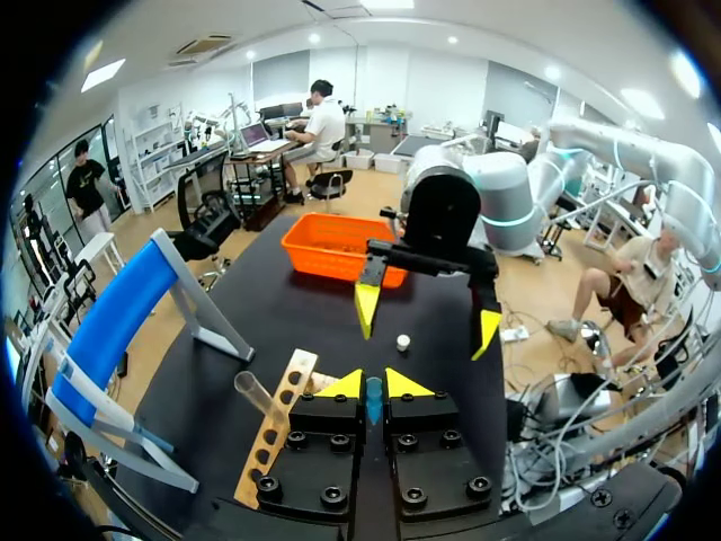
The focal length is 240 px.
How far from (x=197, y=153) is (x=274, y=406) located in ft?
11.060

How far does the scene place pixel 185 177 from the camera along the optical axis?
31.28 inches

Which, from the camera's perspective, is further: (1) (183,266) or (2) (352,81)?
(2) (352,81)

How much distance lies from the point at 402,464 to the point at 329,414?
0.037m

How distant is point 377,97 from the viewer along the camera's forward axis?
379.3 cm

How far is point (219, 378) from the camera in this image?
356 mm

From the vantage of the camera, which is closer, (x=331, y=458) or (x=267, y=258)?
(x=331, y=458)

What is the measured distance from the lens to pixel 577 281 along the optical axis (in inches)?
72.59

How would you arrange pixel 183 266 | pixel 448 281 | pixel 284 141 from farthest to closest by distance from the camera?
pixel 284 141 → pixel 448 281 → pixel 183 266

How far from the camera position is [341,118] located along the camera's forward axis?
6.424 ft

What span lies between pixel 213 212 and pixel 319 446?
4.948 ft

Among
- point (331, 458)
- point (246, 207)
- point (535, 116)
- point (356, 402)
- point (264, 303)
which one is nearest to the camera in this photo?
point (331, 458)

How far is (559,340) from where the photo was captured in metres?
1.327

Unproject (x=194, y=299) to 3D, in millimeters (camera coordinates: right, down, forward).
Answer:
(-264, 25, 282)

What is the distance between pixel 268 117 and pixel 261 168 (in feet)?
9.675

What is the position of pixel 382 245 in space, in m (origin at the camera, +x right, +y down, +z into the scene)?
(0.010, -0.036, 0.231)

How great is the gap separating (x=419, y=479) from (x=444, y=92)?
5.347 m

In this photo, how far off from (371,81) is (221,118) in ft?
10.846

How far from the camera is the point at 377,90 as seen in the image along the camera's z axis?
369.3cm

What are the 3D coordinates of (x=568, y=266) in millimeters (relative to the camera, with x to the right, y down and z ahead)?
(2184, -176, 2013)

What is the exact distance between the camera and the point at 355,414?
90 millimetres

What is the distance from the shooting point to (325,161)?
2207 mm

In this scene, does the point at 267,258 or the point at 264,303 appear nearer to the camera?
the point at 264,303
